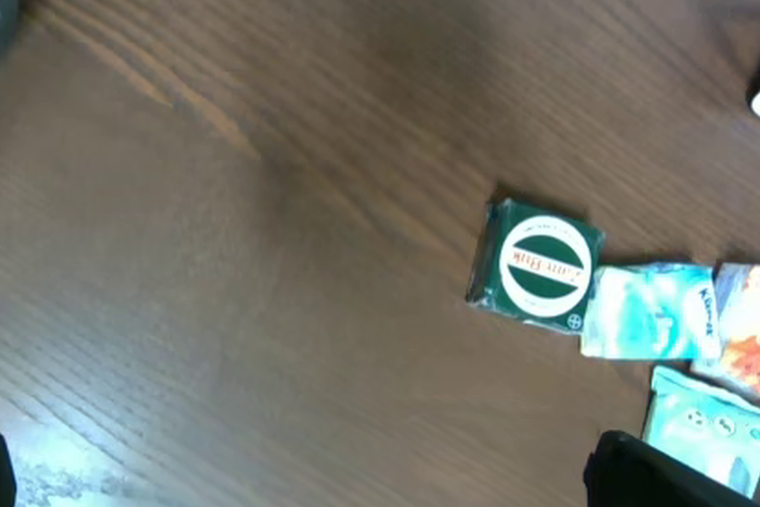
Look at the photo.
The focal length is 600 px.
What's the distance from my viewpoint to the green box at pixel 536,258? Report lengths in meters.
0.330
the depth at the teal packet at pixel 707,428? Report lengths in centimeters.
34.5
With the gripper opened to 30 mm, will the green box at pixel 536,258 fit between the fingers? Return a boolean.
false
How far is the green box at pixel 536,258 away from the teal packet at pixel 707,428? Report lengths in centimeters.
14.8
